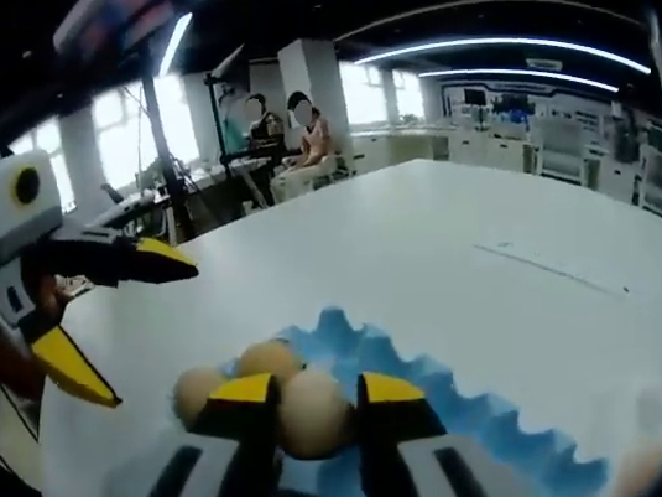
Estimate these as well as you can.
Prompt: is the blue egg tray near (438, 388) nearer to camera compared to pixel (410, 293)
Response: yes

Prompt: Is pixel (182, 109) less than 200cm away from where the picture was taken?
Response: no

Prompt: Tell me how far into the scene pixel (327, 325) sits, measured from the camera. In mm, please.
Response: 193

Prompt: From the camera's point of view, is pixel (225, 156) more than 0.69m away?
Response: yes

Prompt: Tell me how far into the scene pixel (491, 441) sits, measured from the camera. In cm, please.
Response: 8.7

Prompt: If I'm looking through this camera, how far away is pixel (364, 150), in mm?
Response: 3143

